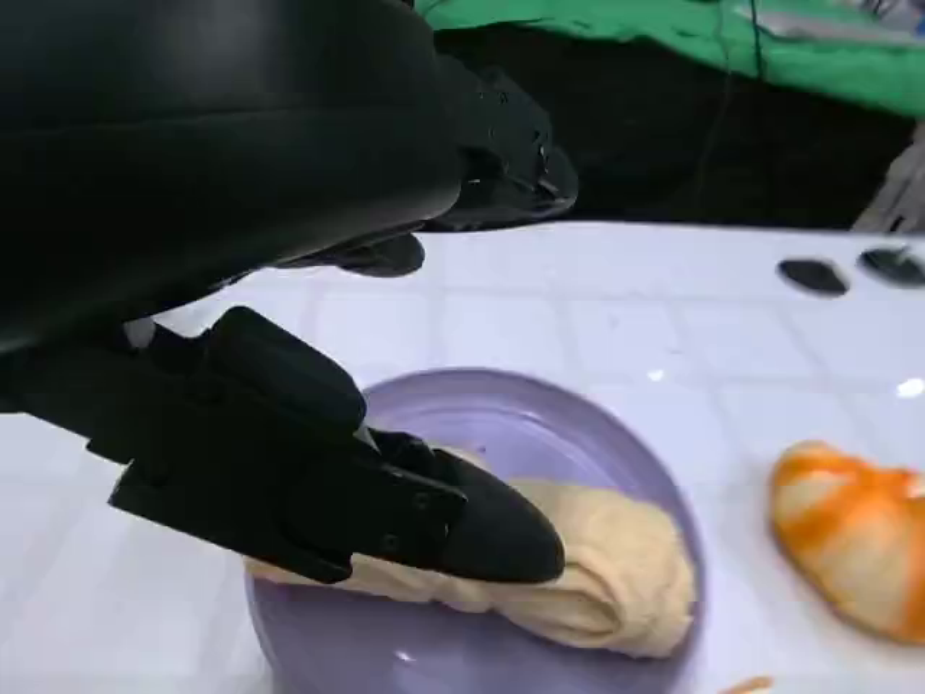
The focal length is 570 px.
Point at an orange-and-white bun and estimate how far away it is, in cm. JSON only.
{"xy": [846, 516], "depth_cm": 25.2}
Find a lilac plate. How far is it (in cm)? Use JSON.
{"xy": [328, 642], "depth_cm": 22.3}
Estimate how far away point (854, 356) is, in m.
0.389
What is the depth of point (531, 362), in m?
0.371
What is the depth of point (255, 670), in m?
0.223
